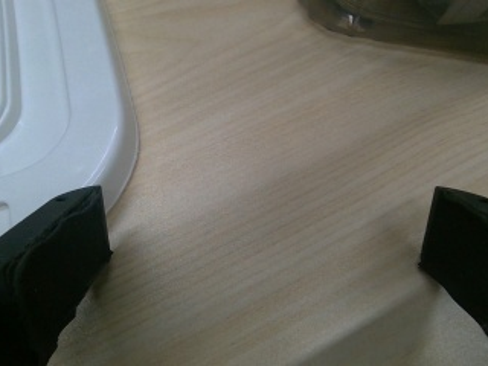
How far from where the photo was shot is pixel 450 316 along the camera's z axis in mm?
91

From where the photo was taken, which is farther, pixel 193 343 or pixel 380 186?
pixel 380 186

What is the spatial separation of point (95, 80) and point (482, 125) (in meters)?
0.137

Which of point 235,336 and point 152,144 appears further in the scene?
point 152,144

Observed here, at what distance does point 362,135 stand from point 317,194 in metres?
0.029

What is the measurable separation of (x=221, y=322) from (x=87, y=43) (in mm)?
108

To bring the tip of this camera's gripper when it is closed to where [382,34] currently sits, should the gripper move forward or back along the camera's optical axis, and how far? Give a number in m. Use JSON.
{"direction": "forward", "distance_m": 0.025}

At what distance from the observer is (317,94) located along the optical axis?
0.125 m

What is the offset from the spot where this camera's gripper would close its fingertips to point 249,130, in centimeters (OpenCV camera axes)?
(-0.5, -2.5, 0.4)

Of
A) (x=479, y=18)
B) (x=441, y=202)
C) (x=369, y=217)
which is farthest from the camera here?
(x=479, y=18)

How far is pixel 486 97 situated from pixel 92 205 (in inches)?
5.55

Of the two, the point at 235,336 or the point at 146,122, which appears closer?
the point at 235,336

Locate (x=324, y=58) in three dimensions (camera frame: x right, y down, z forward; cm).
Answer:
(3.2, -5.0, 13.3)

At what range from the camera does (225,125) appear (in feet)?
0.387

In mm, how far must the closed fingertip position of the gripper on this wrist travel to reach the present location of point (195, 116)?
40

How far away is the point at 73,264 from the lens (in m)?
0.070

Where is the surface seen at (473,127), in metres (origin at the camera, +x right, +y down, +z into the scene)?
(0.082, -0.020, 0.119)

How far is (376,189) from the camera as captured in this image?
0.353 feet

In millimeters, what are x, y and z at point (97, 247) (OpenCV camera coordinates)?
(-35, 16, 78)

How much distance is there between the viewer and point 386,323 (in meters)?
0.090

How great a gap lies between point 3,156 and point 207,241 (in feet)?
0.239

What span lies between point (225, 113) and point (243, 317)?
2.73 inches

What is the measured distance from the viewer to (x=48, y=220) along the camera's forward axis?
2.63 inches

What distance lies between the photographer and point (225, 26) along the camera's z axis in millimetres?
141

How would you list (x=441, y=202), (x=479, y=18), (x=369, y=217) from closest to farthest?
(x=441, y=202), (x=369, y=217), (x=479, y=18)

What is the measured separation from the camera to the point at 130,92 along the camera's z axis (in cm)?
12.3

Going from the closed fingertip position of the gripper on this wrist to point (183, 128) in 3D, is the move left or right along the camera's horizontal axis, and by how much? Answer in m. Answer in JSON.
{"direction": "left", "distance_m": 0.028}
